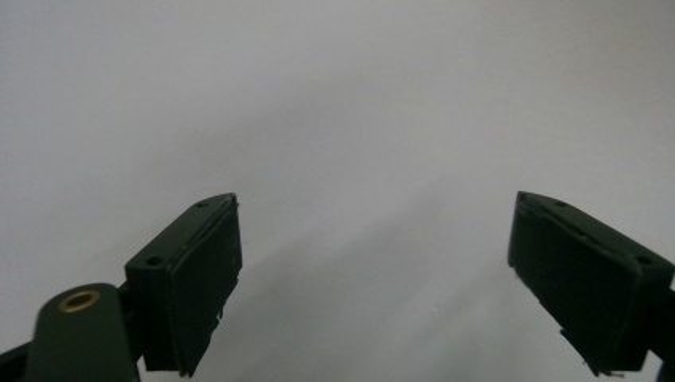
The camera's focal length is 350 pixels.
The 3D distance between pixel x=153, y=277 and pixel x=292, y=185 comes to eighty-three millimetres.
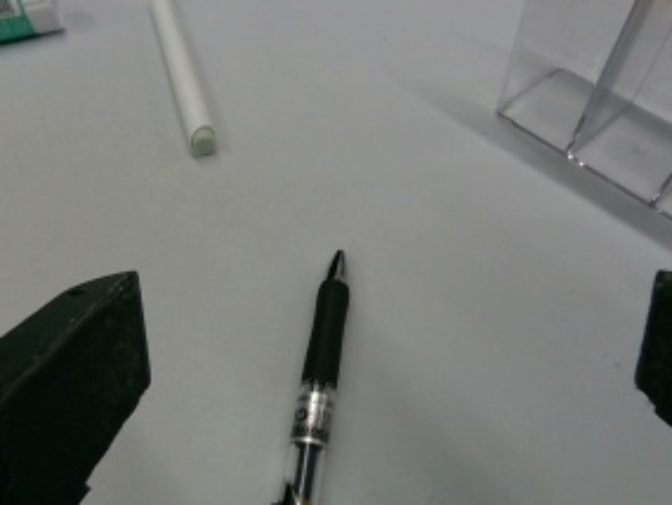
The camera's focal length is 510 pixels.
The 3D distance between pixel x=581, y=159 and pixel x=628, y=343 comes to ninety-three millimetres.
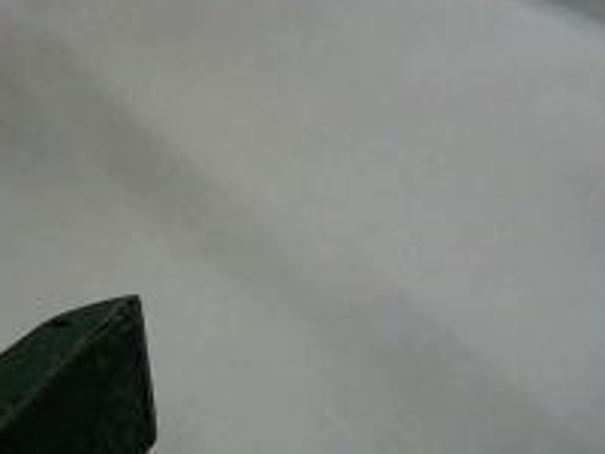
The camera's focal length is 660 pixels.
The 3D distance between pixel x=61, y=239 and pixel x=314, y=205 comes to seventy-one millimetres.
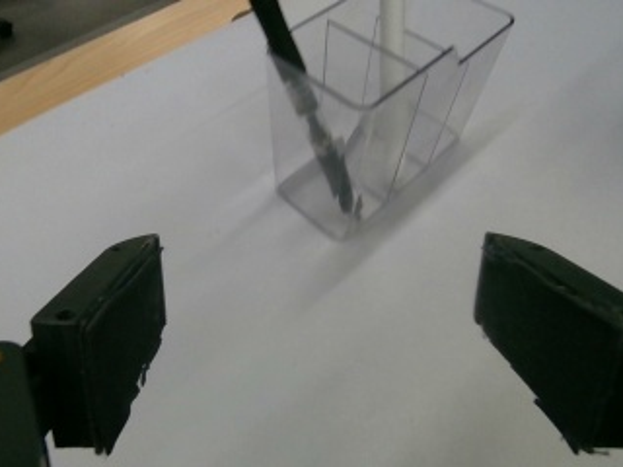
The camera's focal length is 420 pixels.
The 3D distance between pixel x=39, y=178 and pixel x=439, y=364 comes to two hundred seventy-three millimetres.
